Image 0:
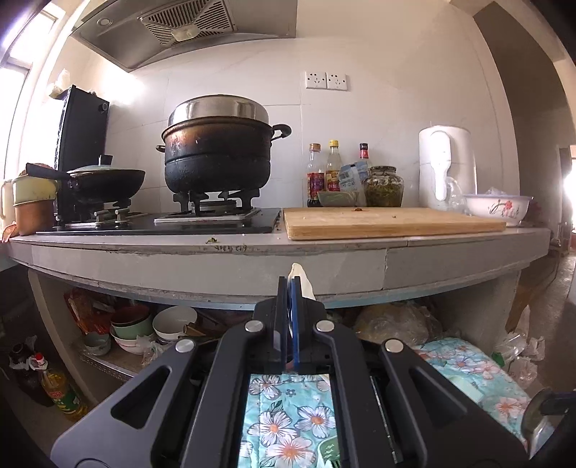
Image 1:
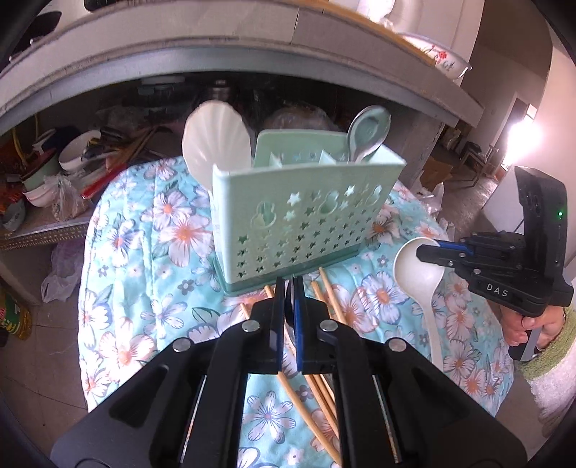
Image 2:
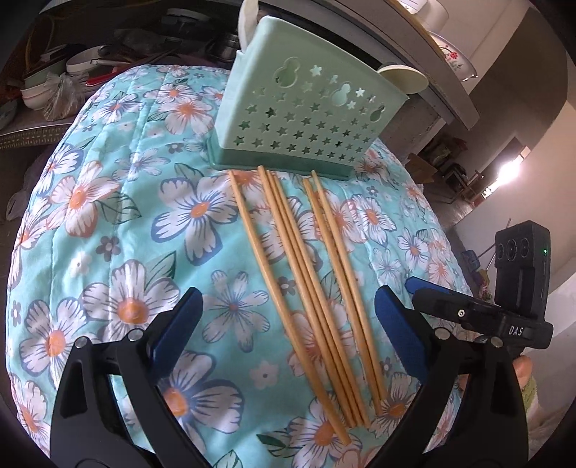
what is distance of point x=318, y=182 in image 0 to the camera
77.3 cm
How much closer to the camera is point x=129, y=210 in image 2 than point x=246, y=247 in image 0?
13.9 cm
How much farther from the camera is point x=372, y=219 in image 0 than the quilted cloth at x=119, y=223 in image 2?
20.3 cm
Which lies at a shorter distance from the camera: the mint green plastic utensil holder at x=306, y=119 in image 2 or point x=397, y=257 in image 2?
The mint green plastic utensil holder at x=306, y=119 in image 2
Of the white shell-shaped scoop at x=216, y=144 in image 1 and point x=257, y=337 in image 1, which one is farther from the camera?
The white shell-shaped scoop at x=216, y=144 in image 1
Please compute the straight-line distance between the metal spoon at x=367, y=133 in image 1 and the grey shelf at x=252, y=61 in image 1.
19.7 cm
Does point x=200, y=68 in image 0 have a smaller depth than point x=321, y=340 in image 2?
No
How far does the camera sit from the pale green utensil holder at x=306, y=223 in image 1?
19.3 cm
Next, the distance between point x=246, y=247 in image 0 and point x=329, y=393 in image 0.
29.1 cm
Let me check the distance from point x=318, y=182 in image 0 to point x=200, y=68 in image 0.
74.7 cm
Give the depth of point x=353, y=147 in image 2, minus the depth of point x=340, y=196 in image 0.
-35.3 cm
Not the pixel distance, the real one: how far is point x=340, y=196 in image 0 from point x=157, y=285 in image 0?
49.8 cm
